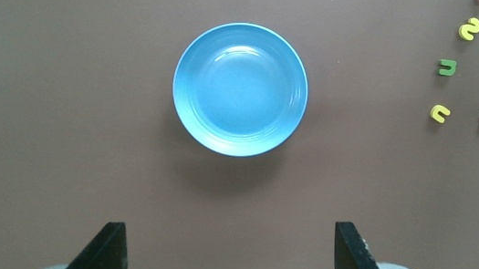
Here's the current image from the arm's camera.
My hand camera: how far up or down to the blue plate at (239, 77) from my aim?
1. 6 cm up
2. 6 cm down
1
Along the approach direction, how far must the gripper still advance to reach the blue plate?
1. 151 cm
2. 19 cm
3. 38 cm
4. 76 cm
3
